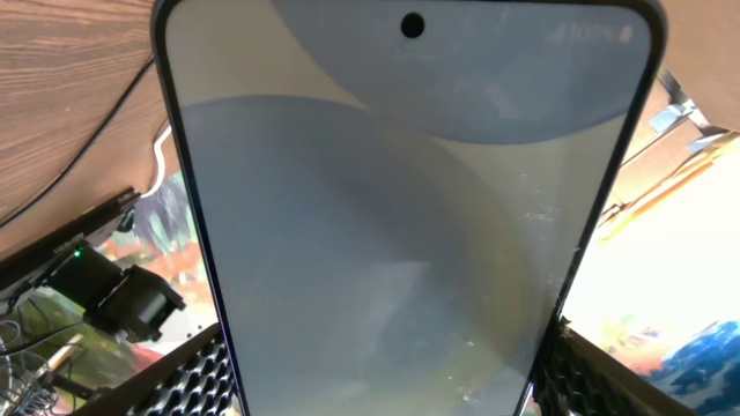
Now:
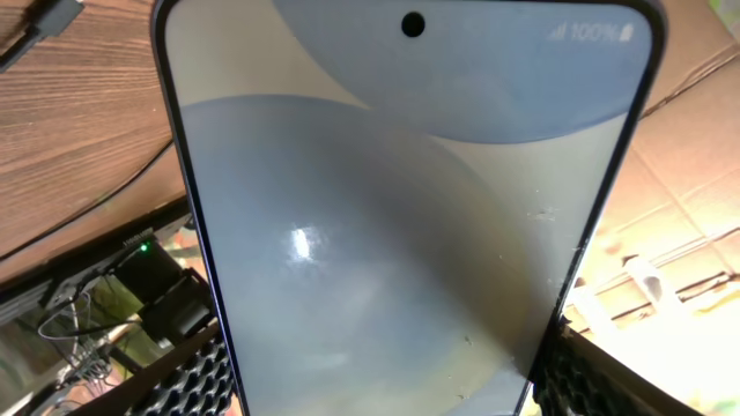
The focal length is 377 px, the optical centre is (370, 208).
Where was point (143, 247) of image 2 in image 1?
[77, 253]
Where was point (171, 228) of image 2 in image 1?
[103, 232]
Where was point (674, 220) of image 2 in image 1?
hidden
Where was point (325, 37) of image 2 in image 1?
moved
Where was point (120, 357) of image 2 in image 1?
[65, 385]
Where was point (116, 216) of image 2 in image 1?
[40, 225]
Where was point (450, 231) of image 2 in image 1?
moved
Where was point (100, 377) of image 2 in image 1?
[45, 407]
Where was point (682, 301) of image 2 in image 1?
hidden
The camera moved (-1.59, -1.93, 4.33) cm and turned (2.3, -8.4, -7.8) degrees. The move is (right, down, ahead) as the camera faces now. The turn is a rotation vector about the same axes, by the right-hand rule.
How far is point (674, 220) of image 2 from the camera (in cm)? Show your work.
Same point in image 1: hidden, so can't triangulate
Depth by eye ≈ 80.2 cm
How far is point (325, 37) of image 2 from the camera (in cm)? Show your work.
Same point in image 1: it moved, so can't triangulate
Depth by eye ≈ 5.7 cm
